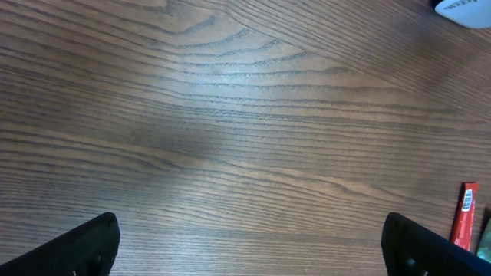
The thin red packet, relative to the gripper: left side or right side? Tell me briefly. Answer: My answer: right.
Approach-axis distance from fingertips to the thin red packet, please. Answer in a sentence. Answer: That'd be 0.21 m.
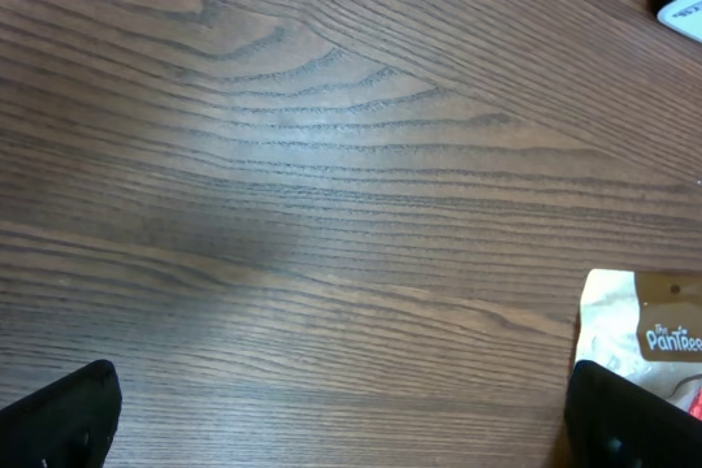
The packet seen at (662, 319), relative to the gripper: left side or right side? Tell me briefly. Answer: My answer: right.
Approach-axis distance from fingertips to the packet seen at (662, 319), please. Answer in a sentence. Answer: That'd be 0.19 m.
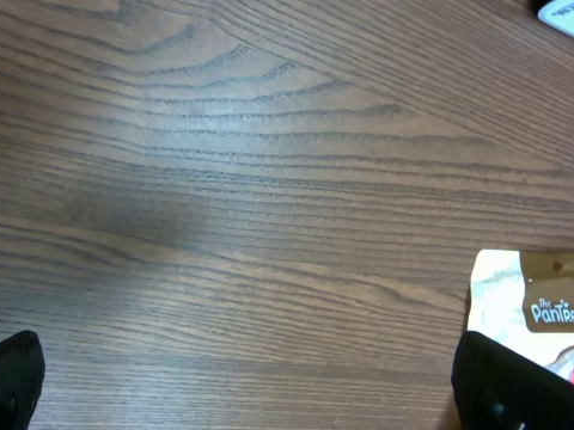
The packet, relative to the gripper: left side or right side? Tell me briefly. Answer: My answer: right.
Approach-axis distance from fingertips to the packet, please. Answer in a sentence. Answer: That'd be 0.19 m.
